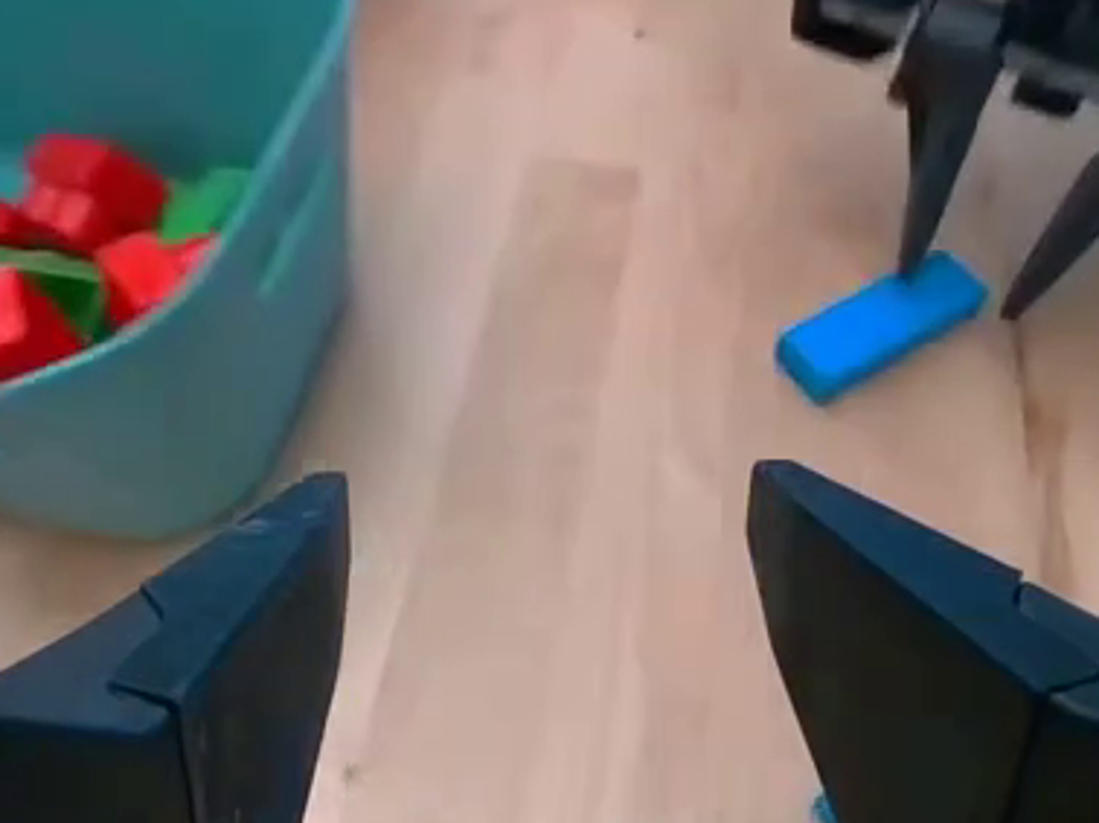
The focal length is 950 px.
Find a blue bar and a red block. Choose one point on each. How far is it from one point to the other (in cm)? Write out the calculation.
Blue bar: at (896, 312), depth ≈ 32.4 cm
Red block: at (77, 164), depth ≈ 34.6 cm
Gap in the image plane ≈ 29.7 cm
Depth gap = 34.6 - 32.4 = 2.2 cm
Total distance = √(gap in the image plane² + depth gap²) = √(29.7² + 2.2²) = 29.8 cm
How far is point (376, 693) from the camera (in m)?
0.272
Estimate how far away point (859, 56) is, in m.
0.346
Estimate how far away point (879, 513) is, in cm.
9.0
